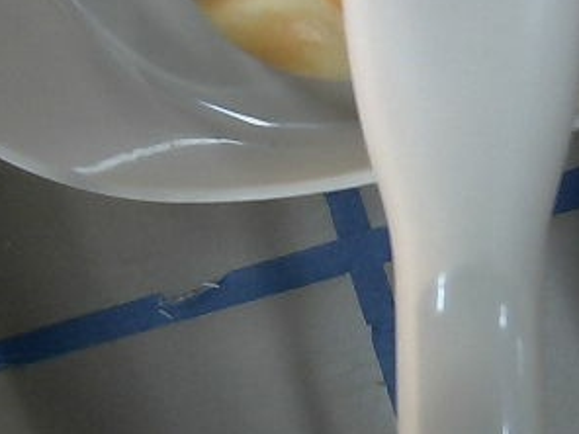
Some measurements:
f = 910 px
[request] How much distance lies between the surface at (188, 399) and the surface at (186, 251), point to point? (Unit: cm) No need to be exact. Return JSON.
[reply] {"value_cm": 4}
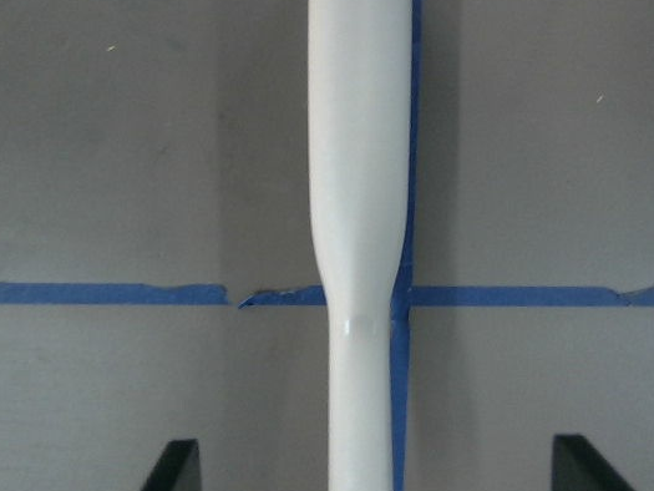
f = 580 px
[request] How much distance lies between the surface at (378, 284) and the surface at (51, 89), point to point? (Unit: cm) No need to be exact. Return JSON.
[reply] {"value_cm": 17}
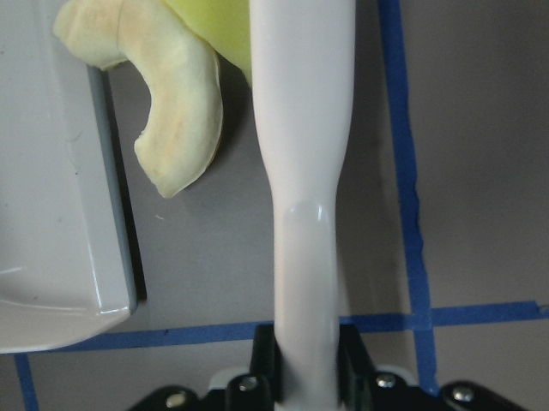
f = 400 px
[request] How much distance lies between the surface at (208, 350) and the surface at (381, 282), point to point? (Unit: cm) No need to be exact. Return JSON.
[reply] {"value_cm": 10}
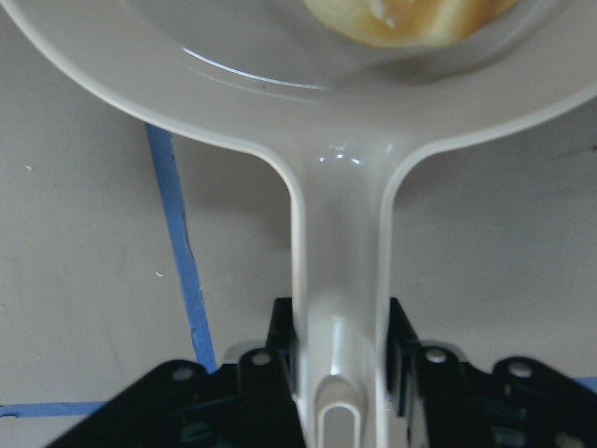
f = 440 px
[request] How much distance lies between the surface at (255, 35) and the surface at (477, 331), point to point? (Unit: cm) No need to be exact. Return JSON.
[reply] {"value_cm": 18}
